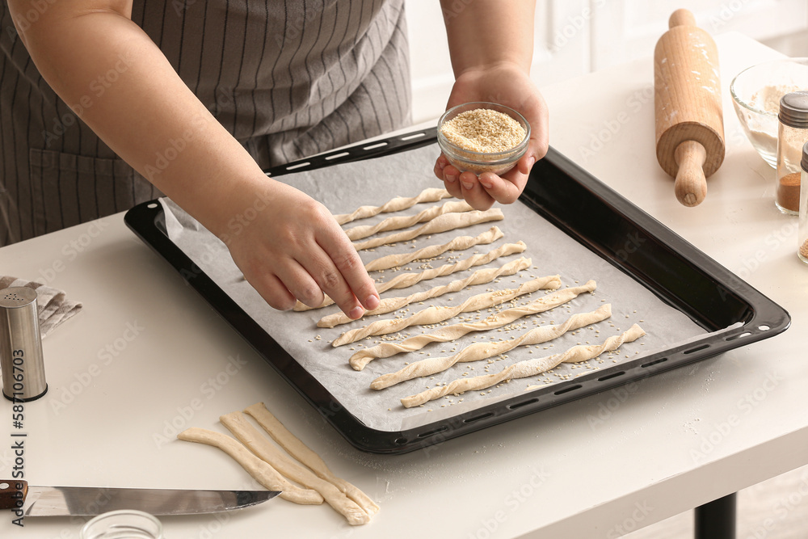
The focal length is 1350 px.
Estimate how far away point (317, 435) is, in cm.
101.7
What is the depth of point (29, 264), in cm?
118.9
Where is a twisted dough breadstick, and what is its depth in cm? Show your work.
Pixel: (467, 326)
Endpoints: (351, 363), (593, 288)
Size in the image = sqrt((593 - 351)**2 + (363 - 288)**2) = 253 px
True size ~ 20.9 cm
Distance from the camera = focal length * true size / size in the image = 1350 * 20.9 / 253 = 111.5 cm
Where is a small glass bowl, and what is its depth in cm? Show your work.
Pixel: (482, 157)
Endpoints: (438, 140), (527, 147)
Size in the image = sqrt((527 - 438)**2 + (147 - 140)**2) = 89 px
True size ~ 7.5 cm
Distance from the camera = focal length * true size / size in the image = 1350 * 7.5 / 89 = 113.8 cm
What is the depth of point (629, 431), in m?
1.001
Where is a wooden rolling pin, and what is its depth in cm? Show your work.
Pixel: (688, 107)
Endpoints: (683, 10), (692, 205)
Size in the image = sqrt((692 - 683)**2 + (205 - 10)**2) = 195 px
True size ~ 18.5 cm
Distance from the camera = focal length * true size / size in the image = 1350 * 18.5 / 195 = 128.1 cm
